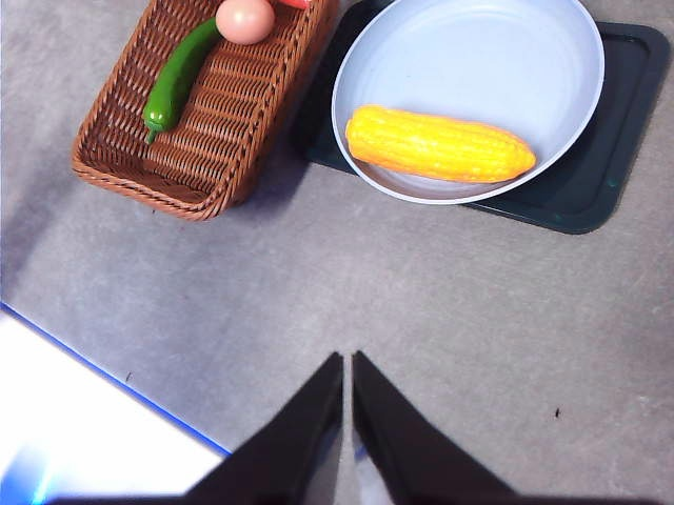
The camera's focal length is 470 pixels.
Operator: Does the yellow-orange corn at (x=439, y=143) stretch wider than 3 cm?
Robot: Yep.
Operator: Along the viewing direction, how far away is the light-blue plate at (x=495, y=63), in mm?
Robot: 379 mm.
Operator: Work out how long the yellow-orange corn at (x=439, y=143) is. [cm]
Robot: 13.7 cm.
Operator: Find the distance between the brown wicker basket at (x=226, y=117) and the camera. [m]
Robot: 0.456 m.
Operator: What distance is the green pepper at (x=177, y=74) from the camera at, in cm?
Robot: 46.9 cm.
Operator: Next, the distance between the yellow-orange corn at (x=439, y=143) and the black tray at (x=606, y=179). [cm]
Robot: 11.4 cm.
